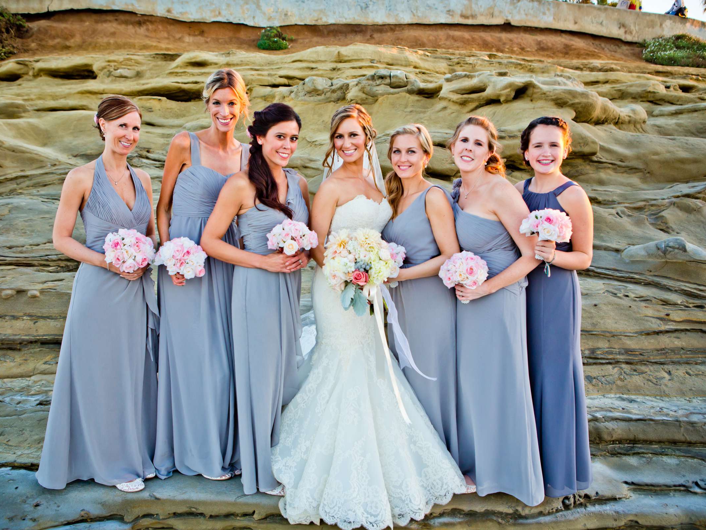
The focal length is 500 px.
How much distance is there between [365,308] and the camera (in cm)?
335

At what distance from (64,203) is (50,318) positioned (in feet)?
10.1

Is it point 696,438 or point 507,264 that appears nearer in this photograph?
point 507,264

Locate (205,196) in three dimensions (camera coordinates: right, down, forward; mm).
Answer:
(-1134, -521, 3823)

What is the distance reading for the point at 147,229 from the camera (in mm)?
3818

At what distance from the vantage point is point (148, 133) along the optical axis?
1079 cm

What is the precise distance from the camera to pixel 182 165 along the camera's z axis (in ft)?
13.1

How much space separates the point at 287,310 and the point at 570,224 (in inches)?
80.0

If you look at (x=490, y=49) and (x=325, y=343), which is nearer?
(x=325, y=343)

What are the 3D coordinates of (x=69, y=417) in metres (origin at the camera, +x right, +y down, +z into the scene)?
(-1.97, 1.06, 3.44)

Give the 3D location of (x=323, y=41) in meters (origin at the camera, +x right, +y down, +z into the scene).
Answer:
(-1.14, -8.44, 19.03)

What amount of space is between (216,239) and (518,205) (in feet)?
6.97

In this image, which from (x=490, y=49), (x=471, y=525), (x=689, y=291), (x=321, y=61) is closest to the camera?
(x=471, y=525)

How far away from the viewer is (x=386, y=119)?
1064cm

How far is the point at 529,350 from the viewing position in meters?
3.71

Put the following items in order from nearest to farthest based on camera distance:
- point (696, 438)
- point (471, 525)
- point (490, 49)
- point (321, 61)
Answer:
point (471, 525) < point (696, 438) < point (321, 61) < point (490, 49)

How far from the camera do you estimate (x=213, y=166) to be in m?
3.97

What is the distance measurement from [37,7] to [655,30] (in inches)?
963

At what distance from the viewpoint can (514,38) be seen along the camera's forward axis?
20.6 m

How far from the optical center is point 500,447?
3554 millimetres

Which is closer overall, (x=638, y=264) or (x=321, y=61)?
(x=638, y=264)

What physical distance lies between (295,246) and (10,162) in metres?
8.62

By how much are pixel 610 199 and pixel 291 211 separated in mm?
7114
